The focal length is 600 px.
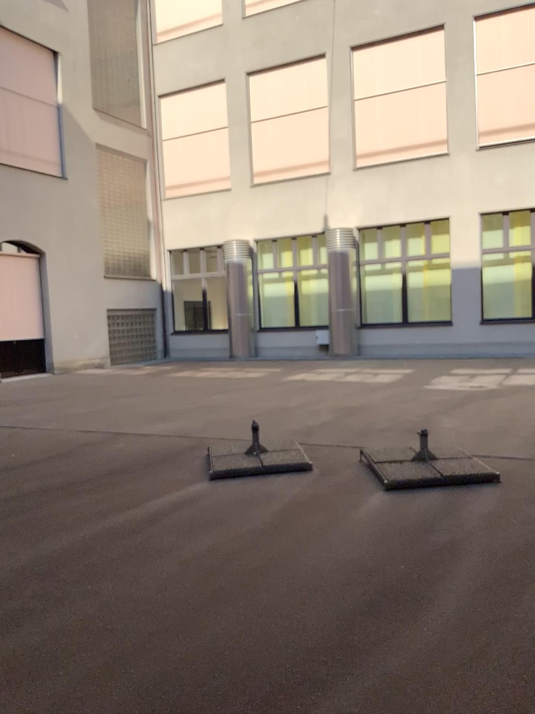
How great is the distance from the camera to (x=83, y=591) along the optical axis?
10.3ft

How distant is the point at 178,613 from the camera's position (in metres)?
2.85

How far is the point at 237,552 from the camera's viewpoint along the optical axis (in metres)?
3.51

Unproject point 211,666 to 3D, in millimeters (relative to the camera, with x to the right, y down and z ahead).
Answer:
(-228, 1250, 2422)

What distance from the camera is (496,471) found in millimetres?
4641

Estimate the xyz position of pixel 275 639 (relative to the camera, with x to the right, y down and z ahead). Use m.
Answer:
(0.03, 1.22, 2.59)

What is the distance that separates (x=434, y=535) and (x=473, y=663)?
50.0 inches

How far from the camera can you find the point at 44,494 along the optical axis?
4.86m

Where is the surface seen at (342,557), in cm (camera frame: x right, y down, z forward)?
(41, 113, 336)

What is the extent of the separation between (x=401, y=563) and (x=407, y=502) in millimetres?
961

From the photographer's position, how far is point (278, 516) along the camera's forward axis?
13.3 feet

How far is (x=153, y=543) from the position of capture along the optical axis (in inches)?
146

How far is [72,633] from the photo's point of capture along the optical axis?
273cm

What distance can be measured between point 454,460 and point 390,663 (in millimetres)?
2749

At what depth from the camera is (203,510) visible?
4266 millimetres
